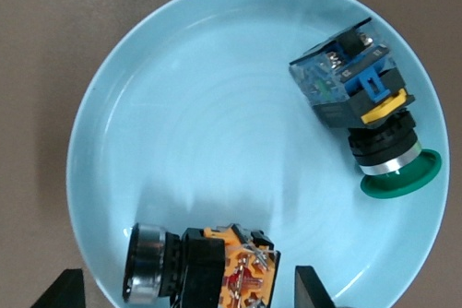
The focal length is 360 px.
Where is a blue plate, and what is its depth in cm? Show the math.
Pixel: (197, 132)
Edge pixels: (78, 242), (433, 90)
Span in pixels = sqrt((433 - 78)^2 + (242 - 90)^2) = 386 px
Physical span ≈ 18.2 cm
Distance from the camera = focal length * physical span / span in pixels = 360 * 18.2 / 386 = 17.0 cm
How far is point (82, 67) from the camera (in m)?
0.171
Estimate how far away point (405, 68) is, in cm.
17.6
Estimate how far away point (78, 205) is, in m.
0.159
